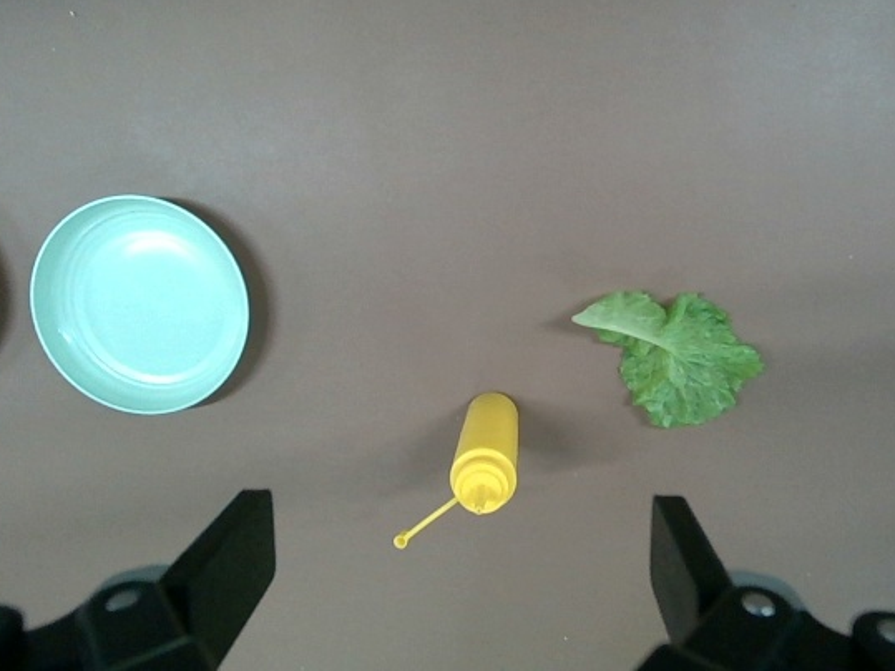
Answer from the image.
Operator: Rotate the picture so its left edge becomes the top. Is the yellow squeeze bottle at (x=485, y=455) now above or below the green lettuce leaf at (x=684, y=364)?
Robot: above
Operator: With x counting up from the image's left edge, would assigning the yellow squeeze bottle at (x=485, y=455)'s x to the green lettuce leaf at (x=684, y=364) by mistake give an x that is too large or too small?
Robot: too small
